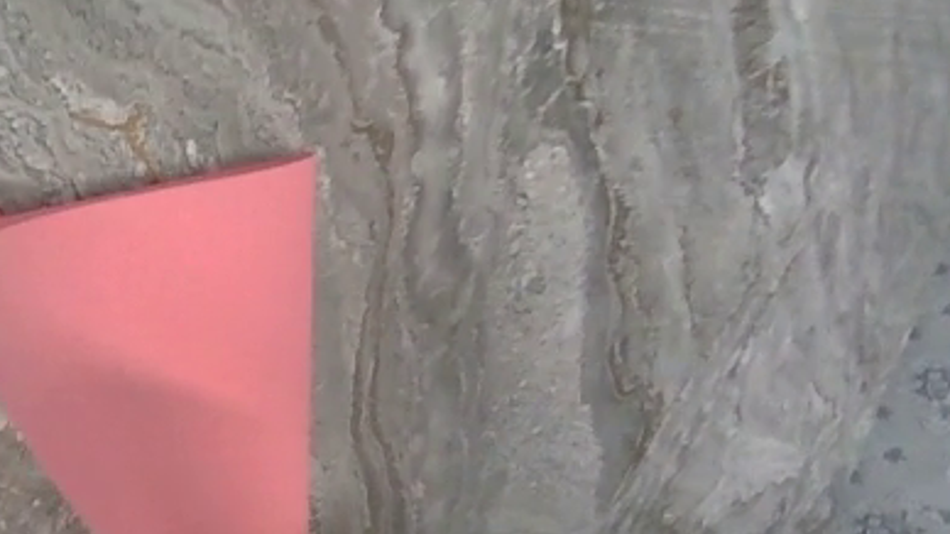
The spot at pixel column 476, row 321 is 0 centimeters above the table.
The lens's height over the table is 13 centimeters.
